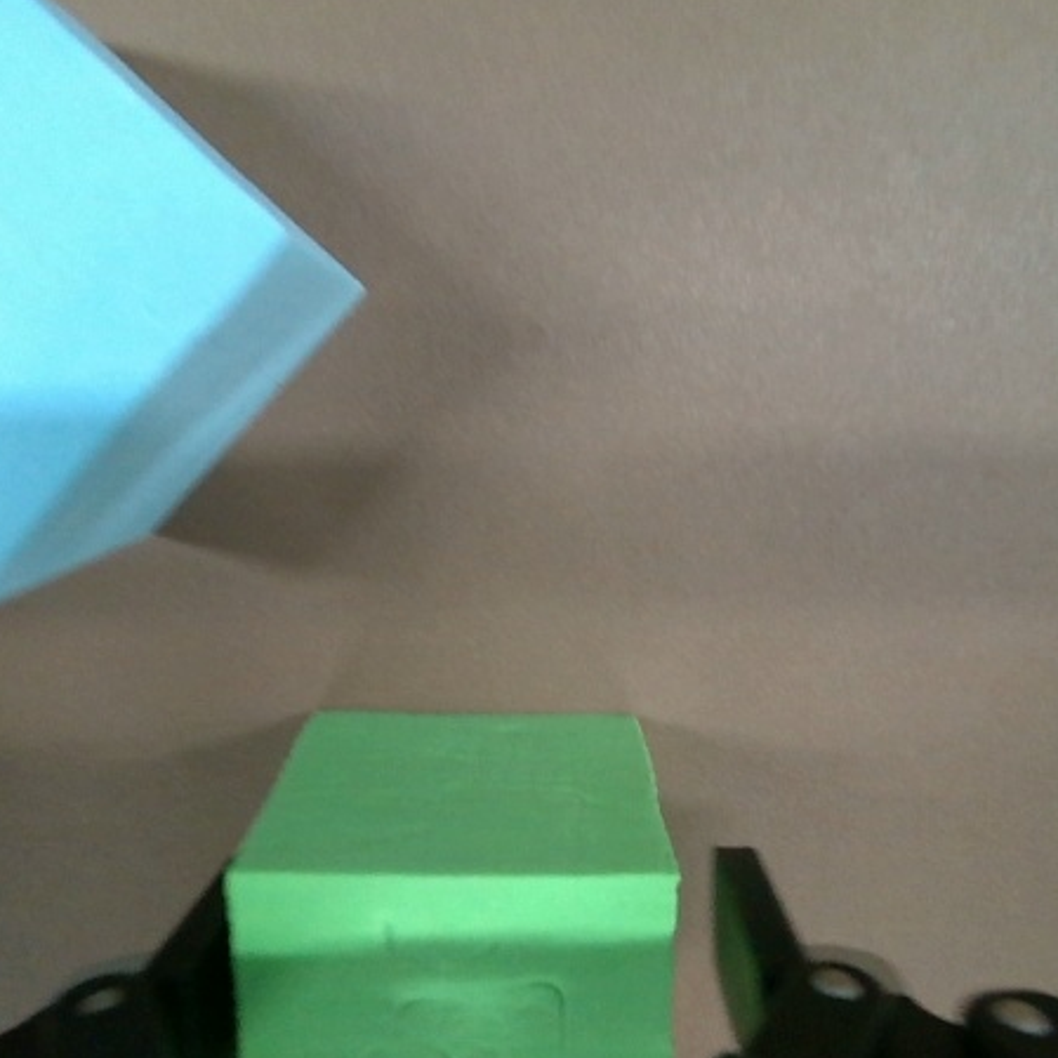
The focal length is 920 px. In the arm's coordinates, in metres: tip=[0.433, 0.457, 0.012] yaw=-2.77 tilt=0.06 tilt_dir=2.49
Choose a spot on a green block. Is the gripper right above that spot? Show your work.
Green block: at (458, 920)
Where the gripper would land: (494, 879)
Gap right in the picture ~ -0.003 m
Gap up in the picture ~ 0.019 m (as if seen from straight overhead; perspective puts the point's pixel below the landing spot)
Picture right, in the arm's axes = (cos(yaw), sin(yaw)) = (cos(-2.77), sin(-2.77)) = (-0.932, -0.363)
Picture up, in the arm's axes = (-sin(yaw), cos(yaw)) = (0.363, -0.932)
Move = gap right * picture right + gap up * picture up = -0.003 * (-0.932, -0.363) + 0.019 * (0.363, -0.932) = (0.010, -0.017) m
New position = tip + move = (0.433, 0.457) + (0.010, -0.017) = (0.443, 0.440) m
Distance to move = sqrt(0.010**2 + (-0.017)**2) = 0.01972 m
Lined up (within 0.02 m)? 0.01972 < 0.02, so yes
